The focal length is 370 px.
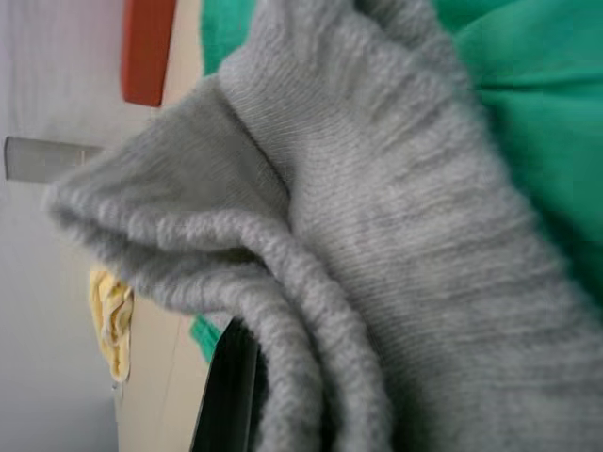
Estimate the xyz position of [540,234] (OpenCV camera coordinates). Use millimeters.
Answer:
(53, 2, 81)

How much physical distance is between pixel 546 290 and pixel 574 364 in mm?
16

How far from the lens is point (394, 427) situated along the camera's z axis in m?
0.09

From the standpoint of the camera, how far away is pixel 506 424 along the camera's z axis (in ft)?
0.26

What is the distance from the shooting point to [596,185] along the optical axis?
73 mm

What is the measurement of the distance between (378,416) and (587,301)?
2.06 inches

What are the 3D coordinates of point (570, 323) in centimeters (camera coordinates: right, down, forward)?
(5.8, 2.2, 7.9)

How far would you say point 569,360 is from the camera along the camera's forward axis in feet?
0.25

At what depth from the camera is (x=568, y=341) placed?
7.8cm

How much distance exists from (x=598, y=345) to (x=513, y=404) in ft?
0.07

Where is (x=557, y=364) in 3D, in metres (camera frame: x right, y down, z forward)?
(0.055, 0.031, 0.078)

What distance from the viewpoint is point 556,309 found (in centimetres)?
8.0

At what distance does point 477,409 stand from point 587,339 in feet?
0.09

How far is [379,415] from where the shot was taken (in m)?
0.08

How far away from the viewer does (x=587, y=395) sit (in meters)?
0.07

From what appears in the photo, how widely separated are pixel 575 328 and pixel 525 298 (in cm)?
1.1

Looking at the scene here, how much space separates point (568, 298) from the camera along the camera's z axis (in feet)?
0.26
